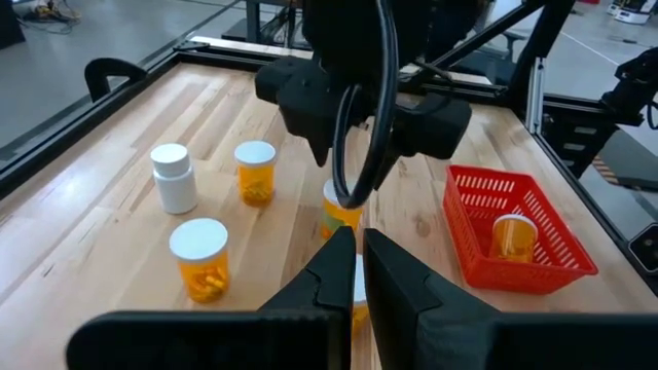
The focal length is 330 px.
**In 3D, how far are the fingertips from the basket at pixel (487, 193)?
[A] 4.8 cm [B] 18.5 cm [C] 9.4 cm [D] 36.5 cm**
[D]

**What is the current distance between the fingertips and the translucent orange bottle at pixel (199, 237)?
[A] 39.0 cm [B] 77.2 cm [C] 10.0 cm [D] 19.7 cm**
[D]

